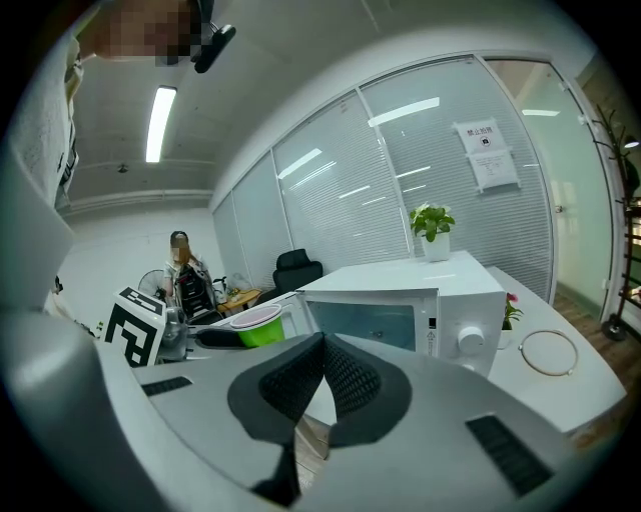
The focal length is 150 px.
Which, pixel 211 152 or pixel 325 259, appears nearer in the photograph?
pixel 325 259

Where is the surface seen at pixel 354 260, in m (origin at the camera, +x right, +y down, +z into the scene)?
(0.776, 0.197, 2.996)

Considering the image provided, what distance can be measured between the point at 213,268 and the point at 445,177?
9405 mm

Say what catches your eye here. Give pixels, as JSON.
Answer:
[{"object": "person", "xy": [185, 275]}, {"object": "cup", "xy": [258, 326]}, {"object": "white microwave", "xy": [421, 305]}]

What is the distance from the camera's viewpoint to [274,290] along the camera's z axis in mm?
3944

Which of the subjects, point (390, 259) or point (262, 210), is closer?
point (390, 259)

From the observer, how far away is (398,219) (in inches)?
93.70

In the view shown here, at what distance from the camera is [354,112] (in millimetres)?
2357

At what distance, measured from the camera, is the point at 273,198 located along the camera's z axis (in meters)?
4.06

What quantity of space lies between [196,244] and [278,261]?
20.322ft

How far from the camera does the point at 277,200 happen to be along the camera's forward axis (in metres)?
3.98

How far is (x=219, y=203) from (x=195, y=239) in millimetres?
2493

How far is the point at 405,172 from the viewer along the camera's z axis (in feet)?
7.04

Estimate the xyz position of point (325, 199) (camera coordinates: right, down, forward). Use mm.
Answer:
(199, -1106, 3138)

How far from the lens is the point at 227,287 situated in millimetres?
7389

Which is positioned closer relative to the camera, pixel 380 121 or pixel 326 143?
pixel 380 121

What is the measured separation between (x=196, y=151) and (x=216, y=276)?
6587mm

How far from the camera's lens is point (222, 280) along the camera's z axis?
6.36m
